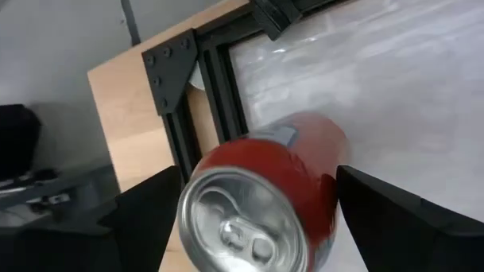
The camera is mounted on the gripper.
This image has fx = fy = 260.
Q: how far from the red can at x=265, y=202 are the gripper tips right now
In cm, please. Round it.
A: About 2 cm from the red can at x=265, y=202.
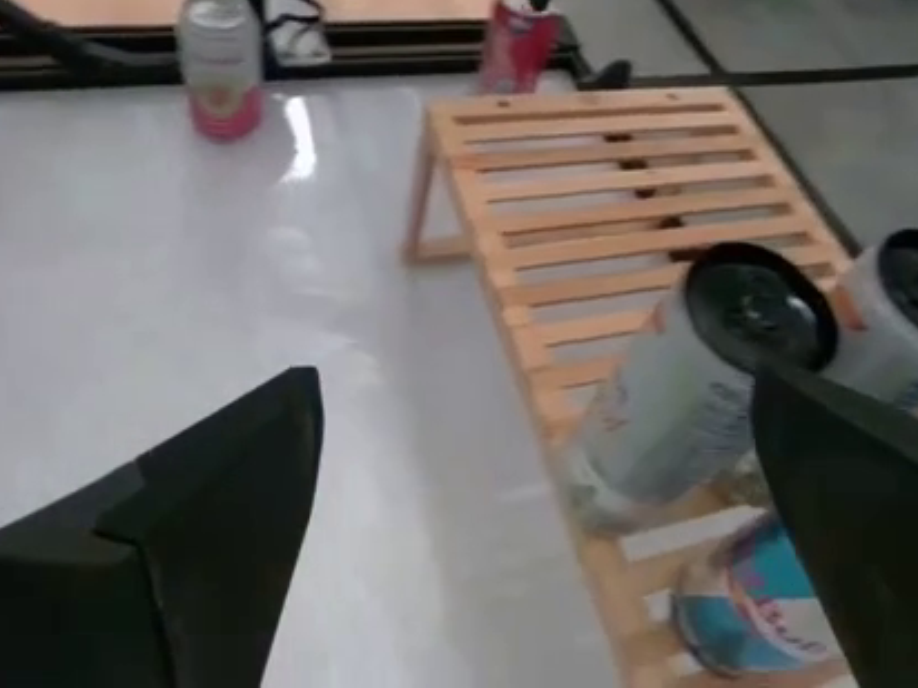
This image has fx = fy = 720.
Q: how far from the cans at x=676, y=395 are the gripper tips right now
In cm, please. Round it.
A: About 15 cm from the cans at x=676, y=395.
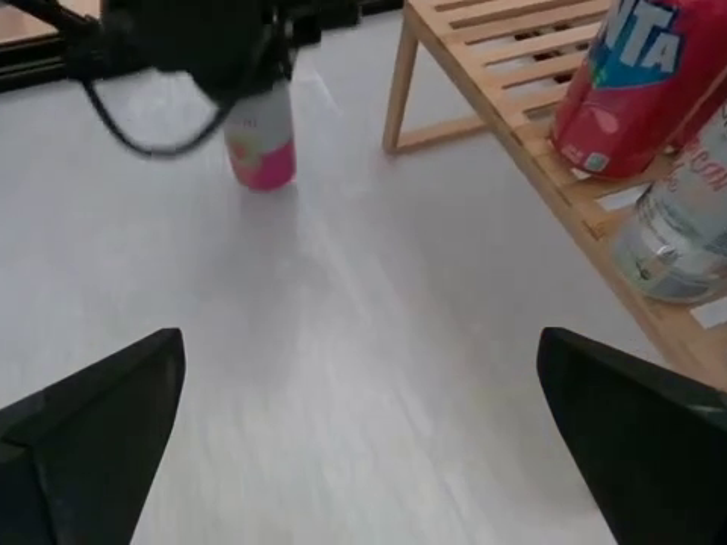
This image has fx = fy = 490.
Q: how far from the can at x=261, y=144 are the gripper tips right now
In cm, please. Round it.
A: About 37 cm from the can at x=261, y=144.
